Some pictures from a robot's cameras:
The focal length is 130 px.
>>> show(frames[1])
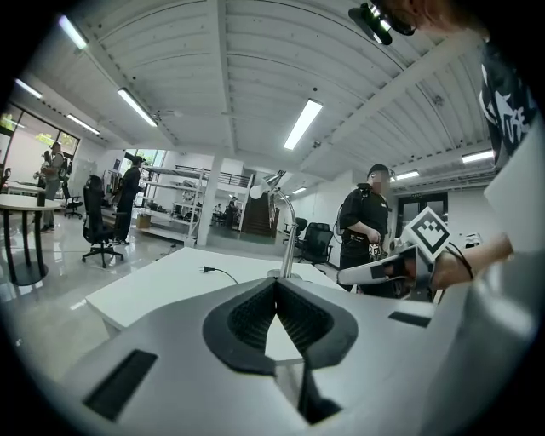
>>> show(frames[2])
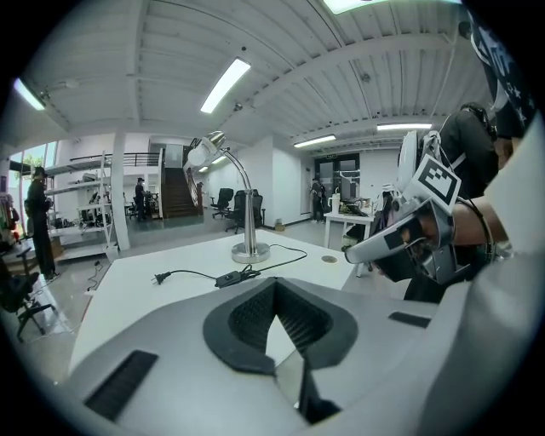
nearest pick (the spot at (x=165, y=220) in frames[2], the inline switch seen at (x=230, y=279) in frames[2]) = The inline switch seen at (x=230, y=279) in frames[2]
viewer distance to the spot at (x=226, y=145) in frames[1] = 3.1 m
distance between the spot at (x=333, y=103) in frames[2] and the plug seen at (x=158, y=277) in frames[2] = 3.2 m
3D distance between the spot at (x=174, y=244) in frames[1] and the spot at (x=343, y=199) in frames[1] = 4.4 m
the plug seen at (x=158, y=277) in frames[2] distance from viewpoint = 0.3 m
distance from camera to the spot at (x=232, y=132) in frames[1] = 2.4 m
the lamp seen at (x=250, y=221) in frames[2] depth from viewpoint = 0.5 m
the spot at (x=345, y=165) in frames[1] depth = 3.1 m
